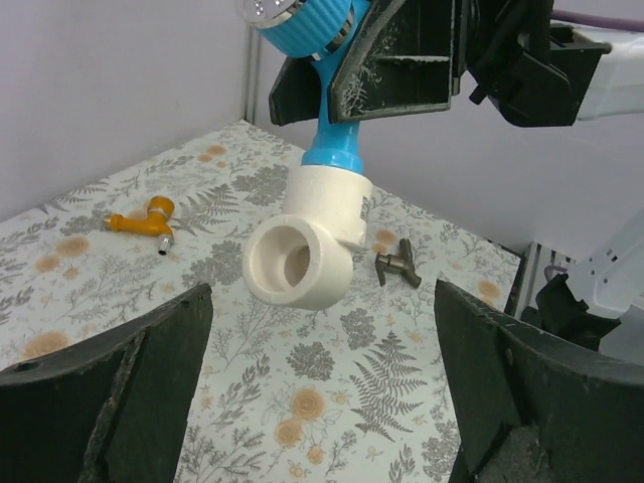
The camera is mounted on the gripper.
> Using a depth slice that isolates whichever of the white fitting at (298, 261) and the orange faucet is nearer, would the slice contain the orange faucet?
no
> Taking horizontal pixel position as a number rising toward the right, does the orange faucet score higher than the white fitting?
no
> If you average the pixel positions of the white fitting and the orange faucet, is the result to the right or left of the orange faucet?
right
